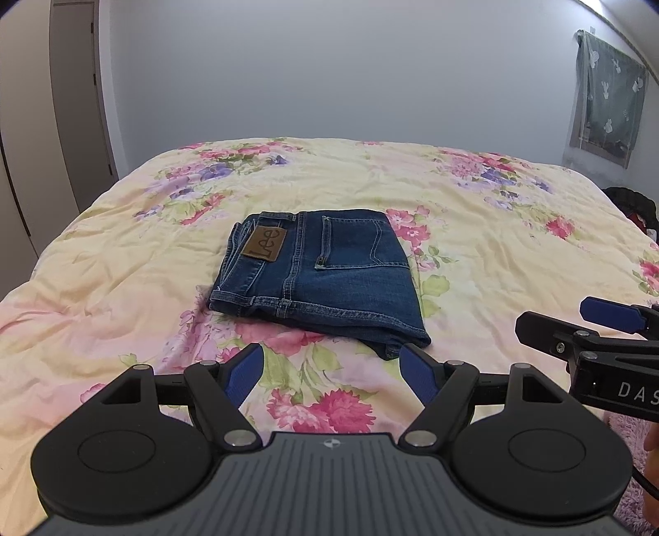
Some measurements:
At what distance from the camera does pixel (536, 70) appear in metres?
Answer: Pixel (536, 70) has a depth from the camera of 1.44 m.
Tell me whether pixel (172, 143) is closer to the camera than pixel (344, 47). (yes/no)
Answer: no
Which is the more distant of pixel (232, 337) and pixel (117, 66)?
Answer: Depth comparison of pixel (232, 337) and pixel (117, 66): the farther is pixel (117, 66).
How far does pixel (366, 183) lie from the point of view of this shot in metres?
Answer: The range from the camera to pixel (366, 183) is 0.69 m.
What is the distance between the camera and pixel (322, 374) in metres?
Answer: In camera coordinates, pixel (322, 374) has a depth of 0.32 m.
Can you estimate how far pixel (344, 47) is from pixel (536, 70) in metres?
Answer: The straight-line distance between pixel (536, 70) and pixel (344, 47) is 1.39 m.
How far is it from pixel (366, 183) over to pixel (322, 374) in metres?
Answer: The estimated distance from pixel (322, 374) to pixel (366, 183) is 0.50 m.
